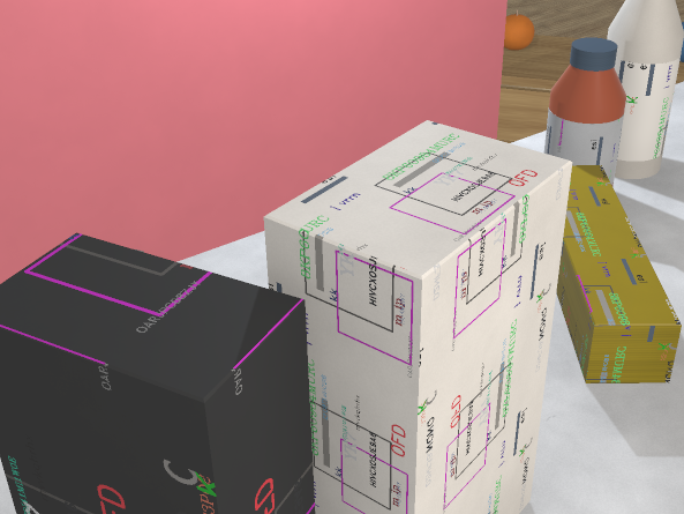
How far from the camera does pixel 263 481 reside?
31.1 cm

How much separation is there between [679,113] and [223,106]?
0.415 metres

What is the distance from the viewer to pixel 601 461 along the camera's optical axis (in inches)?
18.12

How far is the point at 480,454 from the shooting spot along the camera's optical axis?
36.7 centimetres

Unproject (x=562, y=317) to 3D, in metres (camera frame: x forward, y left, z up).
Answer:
(0.563, -0.132, -0.036)

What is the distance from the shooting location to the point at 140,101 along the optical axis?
0.840 meters

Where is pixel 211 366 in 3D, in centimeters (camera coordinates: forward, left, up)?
(27.7, 3.9, -3.3)

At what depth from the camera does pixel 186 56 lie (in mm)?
847

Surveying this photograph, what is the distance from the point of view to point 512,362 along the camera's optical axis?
1.190ft

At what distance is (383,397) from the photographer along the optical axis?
317 millimetres

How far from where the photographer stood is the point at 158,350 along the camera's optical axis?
0.284 m

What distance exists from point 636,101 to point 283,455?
46.4 cm

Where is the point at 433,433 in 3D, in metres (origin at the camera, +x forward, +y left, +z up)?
(0.324, -0.032, -0.061)

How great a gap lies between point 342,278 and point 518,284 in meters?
0.075

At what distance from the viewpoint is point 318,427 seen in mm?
348

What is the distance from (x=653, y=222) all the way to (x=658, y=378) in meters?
0.180
